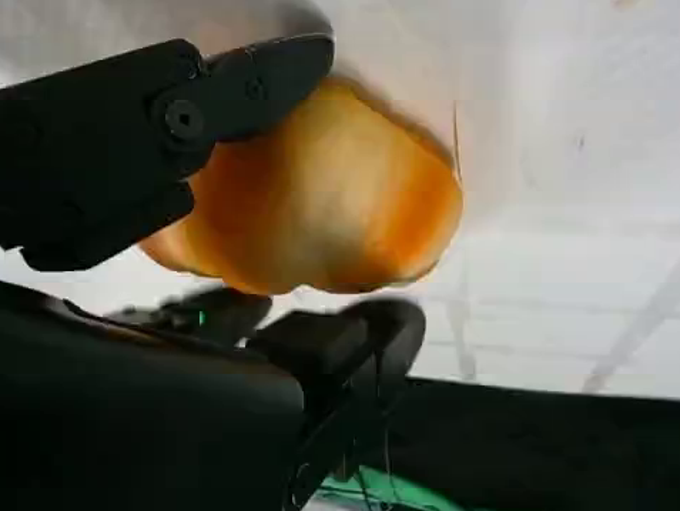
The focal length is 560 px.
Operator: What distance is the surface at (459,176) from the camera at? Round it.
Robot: The surface at (459,176) has a depth from the camera of 17 cm.
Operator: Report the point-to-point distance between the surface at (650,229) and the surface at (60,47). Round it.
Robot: distance from the surface at (650,229) to the surface at (60,47) is roughly 19 cm
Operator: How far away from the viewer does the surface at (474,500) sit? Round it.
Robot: The z-distance from the camera to the surface at (474,500) is 68 cm.
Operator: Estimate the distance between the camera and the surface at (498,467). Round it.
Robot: Looking through the camera, the surface at (498,467) is about 67 cm away.
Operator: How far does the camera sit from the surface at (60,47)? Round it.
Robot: From the lens, the surface at (60,47) is about 15 cm away.
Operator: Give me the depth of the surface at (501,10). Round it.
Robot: The camera is separated from the surface at (501,10) by 12 cm.
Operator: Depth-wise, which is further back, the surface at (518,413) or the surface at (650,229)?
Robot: Comparing how far the surface at (518,413) and the surface at (650,229) are from the camera, the farther is the surface at (518,413).
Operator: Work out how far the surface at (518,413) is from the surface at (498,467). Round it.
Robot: The actual distance between the surface at (518,413) and the surface at (498,467) is close to 7 cm.
